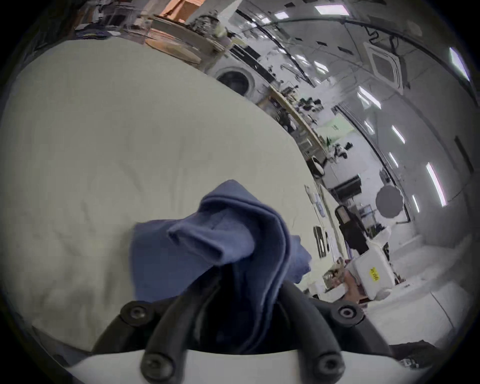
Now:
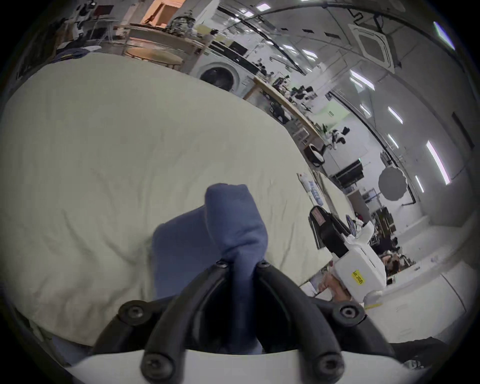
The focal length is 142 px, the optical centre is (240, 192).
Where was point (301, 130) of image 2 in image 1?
[305, 141]
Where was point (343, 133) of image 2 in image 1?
[345, 148]
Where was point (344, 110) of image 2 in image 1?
[348, 125]
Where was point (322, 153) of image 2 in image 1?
[323, 165]
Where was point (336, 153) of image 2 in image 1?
[337, 167]
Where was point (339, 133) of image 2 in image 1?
[341, 147]
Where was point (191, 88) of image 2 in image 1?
[213, 90]
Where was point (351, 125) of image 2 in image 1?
[354, 141]
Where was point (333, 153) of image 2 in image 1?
[334, 166]
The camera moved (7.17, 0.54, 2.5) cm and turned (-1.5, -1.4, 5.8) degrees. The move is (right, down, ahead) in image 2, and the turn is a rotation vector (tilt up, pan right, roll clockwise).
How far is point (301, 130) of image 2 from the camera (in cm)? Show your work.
In image 1: (305, 141)
Lens distortion: too large to triangulate
Estimated depth: about 400.4 cm
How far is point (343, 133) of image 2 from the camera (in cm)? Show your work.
In image 1: (345, 148)
Lens distortion: too large to triangulate
Estimated depth: about 317.2 cm
